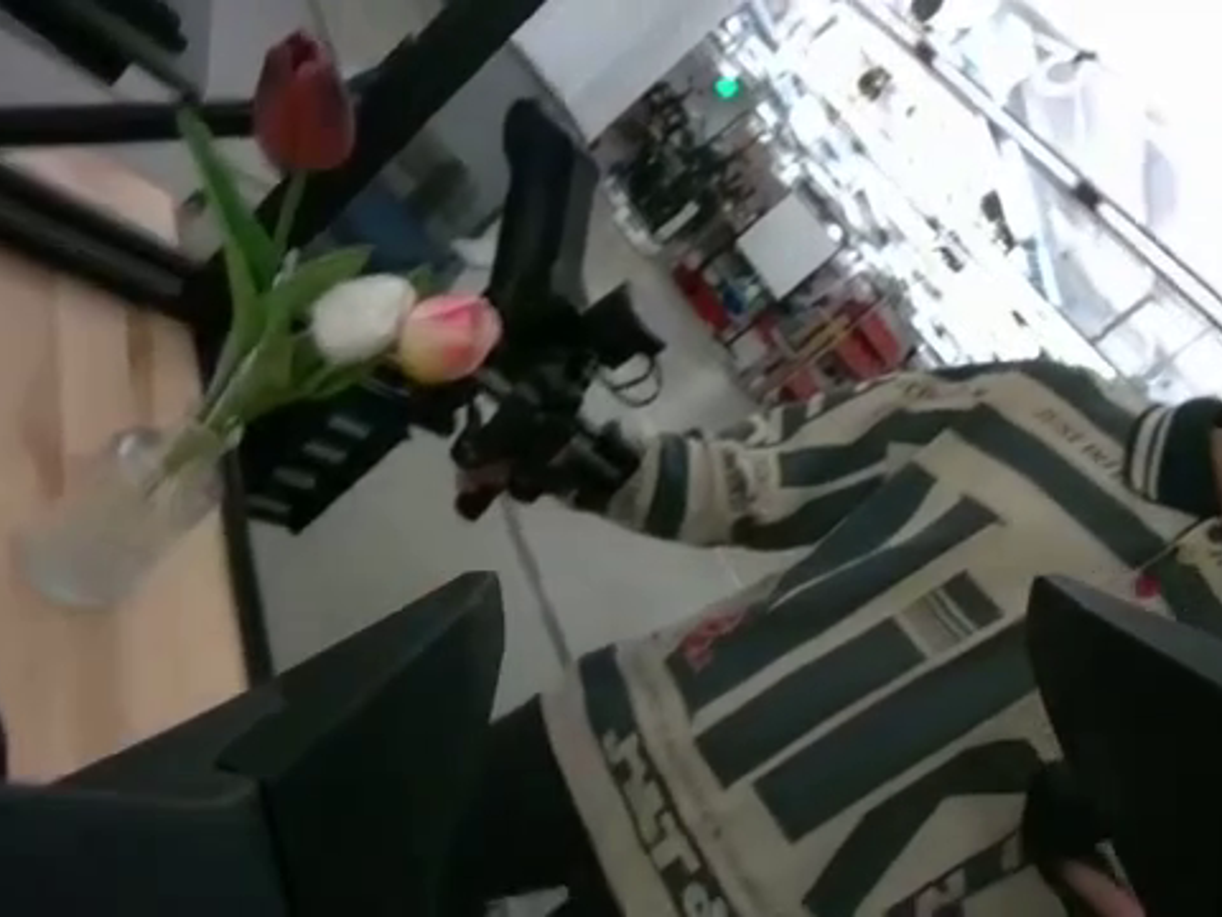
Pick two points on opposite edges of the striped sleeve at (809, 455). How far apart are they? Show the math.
Real span ≈ 13.0 cm
Edge pixels: (795, 402), (829, 530)
Span in pixels = √((829 − 795)² + (530 − 402)²) = 132 px
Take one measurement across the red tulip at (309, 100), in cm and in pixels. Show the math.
Real span ≈ 3.5 cm
Edge pixels: (255, 100), (350, 100)
Span in pixels = 350 − 255 = 95 px
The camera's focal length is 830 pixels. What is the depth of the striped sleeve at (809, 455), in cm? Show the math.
Depth = focal length × real span ÷ span in pixels = 830 × 13.0 ÷ 132 = 81.7 cm
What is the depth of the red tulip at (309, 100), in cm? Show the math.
Depth = focal length × real span ÷ span in pixels = 830 × 3.5 ÷ 95 = 30.6 cm
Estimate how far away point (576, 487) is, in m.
0.707
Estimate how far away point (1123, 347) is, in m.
4.020
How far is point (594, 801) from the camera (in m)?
0.707
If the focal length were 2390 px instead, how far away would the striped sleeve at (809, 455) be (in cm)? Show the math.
Depth = focal length × real span ÷ span in pixels = 2390 × 13.0 ÷ 132 = 235.4 cm
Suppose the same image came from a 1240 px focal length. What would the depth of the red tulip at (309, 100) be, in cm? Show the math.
Depth = focal length × real span ÷ span in pixels = 1240 × 3.5 ÷ 95 = 45.7 cm
